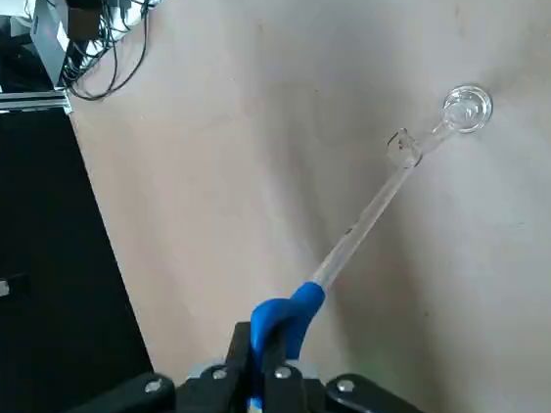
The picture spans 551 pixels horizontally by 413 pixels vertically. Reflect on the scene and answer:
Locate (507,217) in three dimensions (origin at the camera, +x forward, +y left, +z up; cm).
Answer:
(48.0, -29.9, -1.4)

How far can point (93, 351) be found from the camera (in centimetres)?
124.4

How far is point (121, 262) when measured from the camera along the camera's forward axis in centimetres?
128.6

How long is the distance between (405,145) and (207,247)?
55.8 centimetres

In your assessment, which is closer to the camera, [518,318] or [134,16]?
[518,318]

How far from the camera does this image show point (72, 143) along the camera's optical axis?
4.124 feet

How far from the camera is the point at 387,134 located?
55.6cm

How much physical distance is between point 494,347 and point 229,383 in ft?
1.841

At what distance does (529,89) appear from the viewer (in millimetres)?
428

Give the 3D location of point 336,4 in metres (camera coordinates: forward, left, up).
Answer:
(0.554, -0.089, 0.298)

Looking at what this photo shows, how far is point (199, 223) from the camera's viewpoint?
93.0 cm

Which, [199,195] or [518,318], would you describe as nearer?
[518,318]

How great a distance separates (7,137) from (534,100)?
131.8cm

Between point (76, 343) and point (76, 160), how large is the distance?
591 mm

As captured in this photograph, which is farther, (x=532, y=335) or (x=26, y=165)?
(x=26, y=165)

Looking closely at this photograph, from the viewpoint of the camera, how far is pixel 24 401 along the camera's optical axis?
110.9 centimetres

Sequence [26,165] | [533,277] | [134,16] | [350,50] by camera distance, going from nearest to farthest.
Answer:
[533,277], [350,50], [134,16], [26,165]

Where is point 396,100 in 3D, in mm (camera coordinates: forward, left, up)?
(534, -172, 151)

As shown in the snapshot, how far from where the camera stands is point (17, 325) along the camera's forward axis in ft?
3.669

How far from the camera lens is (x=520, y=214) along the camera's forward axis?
469 millimetres

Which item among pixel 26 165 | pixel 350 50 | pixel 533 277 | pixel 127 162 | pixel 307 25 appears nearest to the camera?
pixel 533 277

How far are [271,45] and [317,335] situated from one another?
555 mm

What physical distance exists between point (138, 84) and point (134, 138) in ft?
0.483
